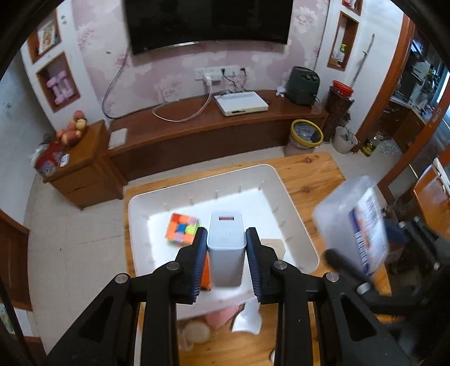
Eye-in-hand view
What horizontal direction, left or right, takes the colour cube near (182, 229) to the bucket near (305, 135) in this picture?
right
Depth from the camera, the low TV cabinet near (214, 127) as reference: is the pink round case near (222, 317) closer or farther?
closer
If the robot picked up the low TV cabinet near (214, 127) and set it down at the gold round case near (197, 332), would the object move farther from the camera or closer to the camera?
closer
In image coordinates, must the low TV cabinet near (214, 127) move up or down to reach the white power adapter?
down
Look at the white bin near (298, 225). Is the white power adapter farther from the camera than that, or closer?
closer
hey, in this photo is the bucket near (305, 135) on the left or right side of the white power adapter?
right
